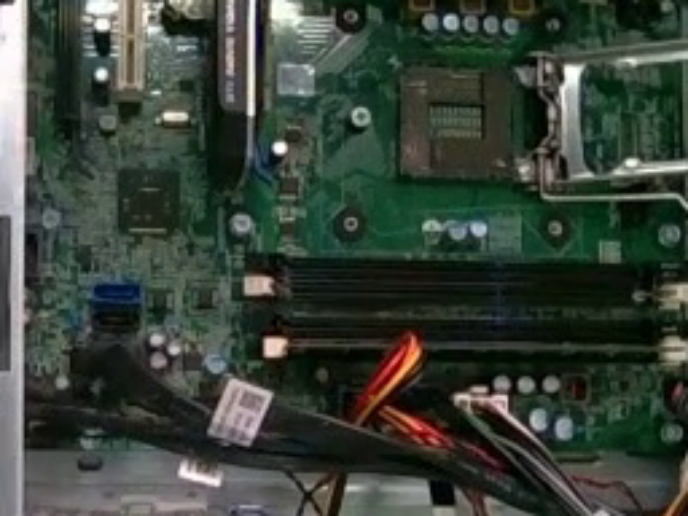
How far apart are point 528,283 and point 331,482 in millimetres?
112

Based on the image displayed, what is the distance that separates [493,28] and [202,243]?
0.128m

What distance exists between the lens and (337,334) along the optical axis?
1.205 ft

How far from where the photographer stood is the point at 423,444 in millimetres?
311

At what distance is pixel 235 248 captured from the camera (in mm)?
374

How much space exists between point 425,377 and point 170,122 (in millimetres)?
125

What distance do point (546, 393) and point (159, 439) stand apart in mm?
146

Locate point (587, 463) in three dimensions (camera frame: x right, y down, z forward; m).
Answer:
(0.089, 0.076, 0.397)

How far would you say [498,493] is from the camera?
322mm

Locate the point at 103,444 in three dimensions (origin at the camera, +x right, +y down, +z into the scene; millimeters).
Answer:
(-82, 64, 355)

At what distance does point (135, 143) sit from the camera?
37.3 centimetres

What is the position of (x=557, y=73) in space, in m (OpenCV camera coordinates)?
(0.075, -0.064, 0.401)

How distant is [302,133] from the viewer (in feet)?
1.265

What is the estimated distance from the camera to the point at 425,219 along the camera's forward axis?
1.279 ft

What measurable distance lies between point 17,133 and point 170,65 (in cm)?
16.6

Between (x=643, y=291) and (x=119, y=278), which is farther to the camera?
(x=643, y=291)

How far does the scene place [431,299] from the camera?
379 millimetres

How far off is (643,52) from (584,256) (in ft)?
0.240

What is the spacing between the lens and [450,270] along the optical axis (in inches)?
15.07
